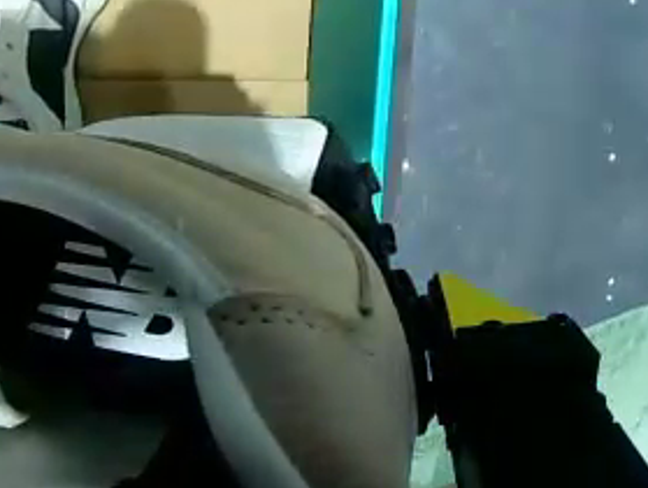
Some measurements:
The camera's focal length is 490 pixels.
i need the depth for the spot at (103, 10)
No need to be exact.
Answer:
About 31 centimeters.
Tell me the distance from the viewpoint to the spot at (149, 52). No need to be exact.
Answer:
About 33 centimeters.
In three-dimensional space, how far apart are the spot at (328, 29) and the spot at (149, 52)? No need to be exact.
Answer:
About 14 centimeters.
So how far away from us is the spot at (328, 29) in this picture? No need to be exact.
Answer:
About 31 centimeters.
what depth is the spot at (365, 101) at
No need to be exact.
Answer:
About 26 centimeters.
